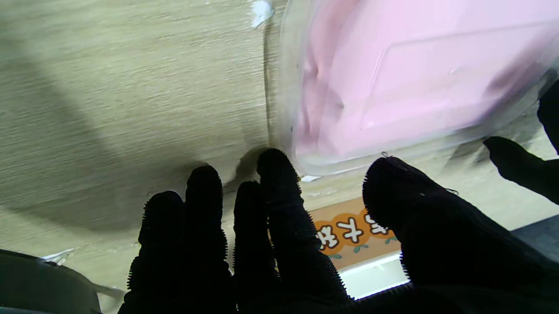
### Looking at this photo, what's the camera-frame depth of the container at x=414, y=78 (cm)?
12.2 cm.

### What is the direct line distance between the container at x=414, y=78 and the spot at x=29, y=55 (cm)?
15.8 cm.

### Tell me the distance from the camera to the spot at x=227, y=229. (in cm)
18.0 cm.

